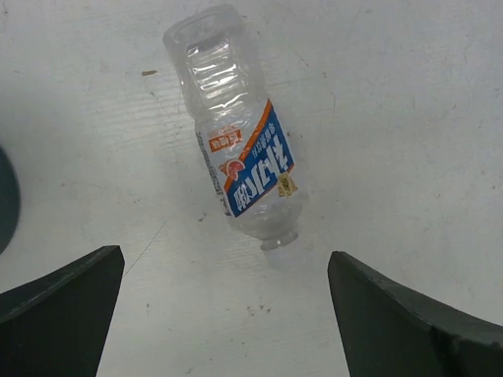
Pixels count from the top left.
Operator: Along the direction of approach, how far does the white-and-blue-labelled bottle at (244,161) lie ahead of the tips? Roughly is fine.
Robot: The white-and-blue-labelled bottle at (244,161): 12 cm.
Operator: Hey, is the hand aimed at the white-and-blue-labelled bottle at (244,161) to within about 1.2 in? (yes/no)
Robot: no
